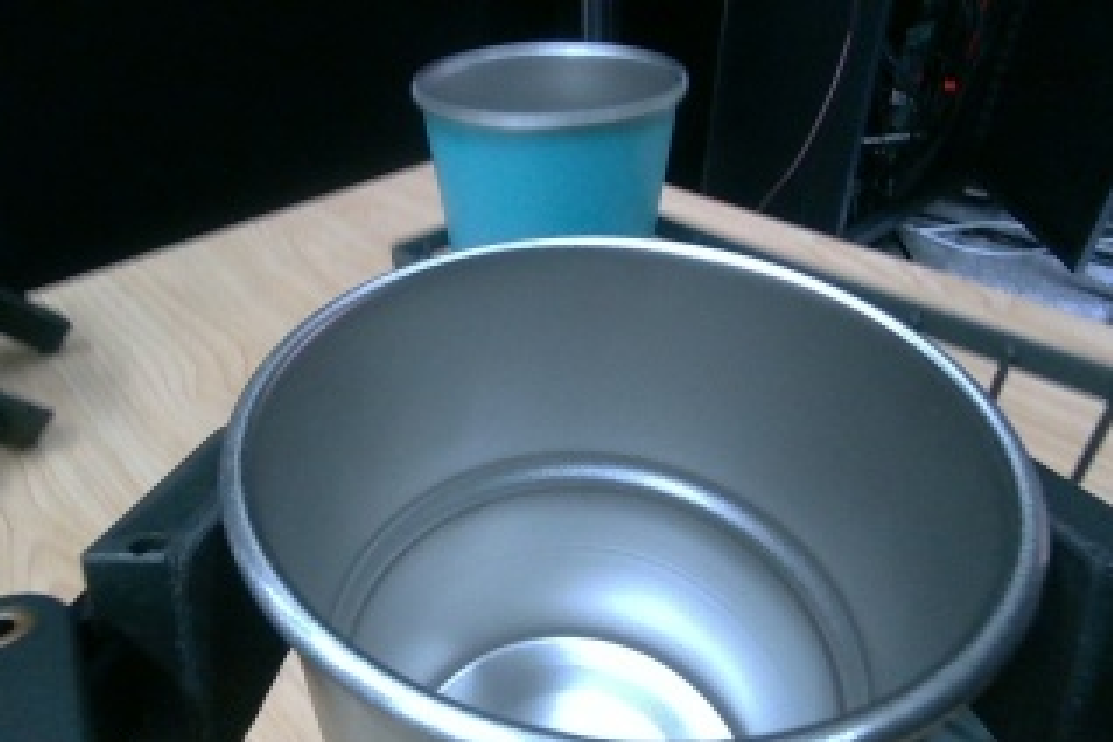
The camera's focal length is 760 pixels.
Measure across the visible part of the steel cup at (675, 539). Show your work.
Actual span ≈ 7.0 cm
Edges: (229, 539), (1048, 539)
Span in pixels = 1048 - 229 = 819 px
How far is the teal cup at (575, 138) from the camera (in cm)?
22.4
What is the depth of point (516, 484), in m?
0.126
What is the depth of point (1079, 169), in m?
1.444
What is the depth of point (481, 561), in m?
0.128
